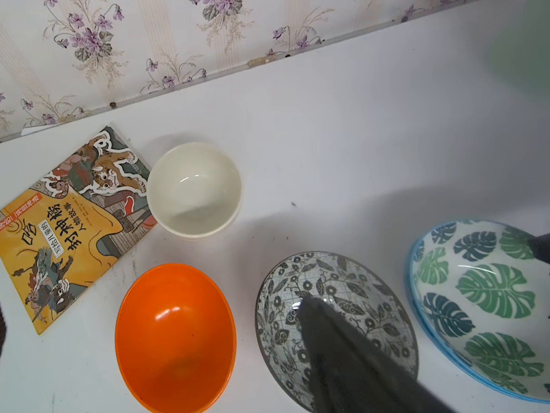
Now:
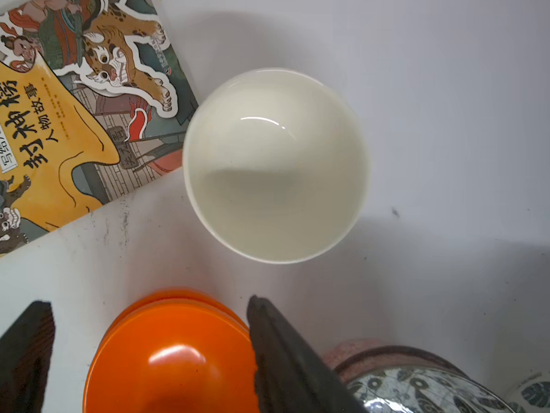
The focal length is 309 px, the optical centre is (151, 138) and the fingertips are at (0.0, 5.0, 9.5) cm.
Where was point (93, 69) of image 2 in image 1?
[100, 184]
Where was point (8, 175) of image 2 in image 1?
[59, 258]
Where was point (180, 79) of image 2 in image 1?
[147, 173]
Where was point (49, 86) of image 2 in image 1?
[77, 200]
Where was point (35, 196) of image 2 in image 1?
[76, 266]
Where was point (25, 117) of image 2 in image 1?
[66, 221]
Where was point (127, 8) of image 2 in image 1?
[112, 149]
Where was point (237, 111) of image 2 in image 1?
[175, 177]
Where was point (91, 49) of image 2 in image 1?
[97, 175]
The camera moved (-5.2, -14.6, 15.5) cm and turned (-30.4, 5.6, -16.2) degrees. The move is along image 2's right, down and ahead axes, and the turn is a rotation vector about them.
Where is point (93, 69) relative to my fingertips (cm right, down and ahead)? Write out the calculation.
Match in image 1: (100, 184)
Lens distortion: small, but non-square pixels can throw off triangulation
Estimated depth ≈ 25.7 cm
Right of the camera ≈ -4.8 cm
Down from the camera ≈ -5.4 cm
Offset = (right, down, depth) - fingertips = (-4.8, -5.4, 25.7) - (0.0, 5.0, 9.5) = (-4.8, -10.4, 16.2) cm
Between the fingers? no
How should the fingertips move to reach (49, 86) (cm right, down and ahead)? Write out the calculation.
Match in image 1: (77, 200)
Lens distortion: small, but non-square pixels can throw off triangulation
Estimated depth ≈ 25.7 cm
Right of the camera ≈ -8.4 cm
Down from the camera ≈ -4.1 cm
Offset = (right, down, depth) - fingertips = (-8.4, -4.1, 25.7) - (0.0, 5.0, 9.5) = (-8.4, -9.1, 16.2) cm
Between the fingers? no
